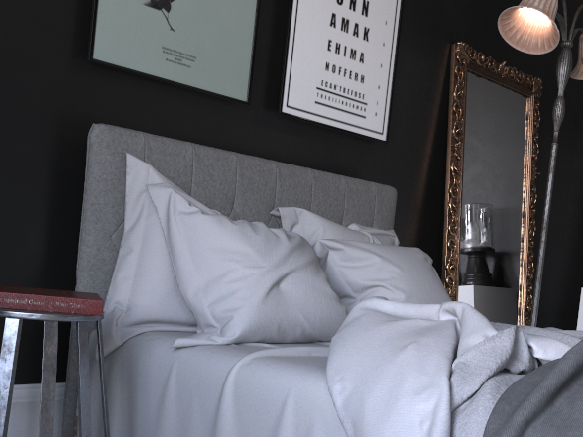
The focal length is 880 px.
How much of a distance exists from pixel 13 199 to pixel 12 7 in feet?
2.14

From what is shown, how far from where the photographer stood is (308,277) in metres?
3.18

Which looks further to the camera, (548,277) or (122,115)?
(548,277)

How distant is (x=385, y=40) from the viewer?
452cm

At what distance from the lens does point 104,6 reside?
3.37 meters

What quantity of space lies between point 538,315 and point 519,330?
3.80m

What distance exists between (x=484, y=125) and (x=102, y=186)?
8.85 feet

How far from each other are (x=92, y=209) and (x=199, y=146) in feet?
1.81

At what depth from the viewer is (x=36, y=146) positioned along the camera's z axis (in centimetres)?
325

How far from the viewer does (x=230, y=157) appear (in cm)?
370

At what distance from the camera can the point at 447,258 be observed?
193 inches

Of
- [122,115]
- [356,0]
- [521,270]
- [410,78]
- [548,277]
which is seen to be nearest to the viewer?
[122,115]

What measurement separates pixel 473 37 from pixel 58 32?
269 cm

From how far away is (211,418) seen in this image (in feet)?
8.82

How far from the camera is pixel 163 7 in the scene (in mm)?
3554

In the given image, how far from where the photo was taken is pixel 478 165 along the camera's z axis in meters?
5.15

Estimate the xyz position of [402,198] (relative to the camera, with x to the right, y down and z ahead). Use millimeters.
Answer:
(602, -108, 4781)

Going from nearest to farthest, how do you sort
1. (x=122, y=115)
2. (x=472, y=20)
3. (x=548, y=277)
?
(x=122, y=115), (x=472, y=20), (x=548, y=277)

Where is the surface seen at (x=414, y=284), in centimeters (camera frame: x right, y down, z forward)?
(51, 28, 363)

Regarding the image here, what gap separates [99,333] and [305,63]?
1945mm

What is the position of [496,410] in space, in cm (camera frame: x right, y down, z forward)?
(47, 44, 196)

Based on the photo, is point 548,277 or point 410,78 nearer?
point 410,78

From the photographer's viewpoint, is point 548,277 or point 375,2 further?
point 548,277
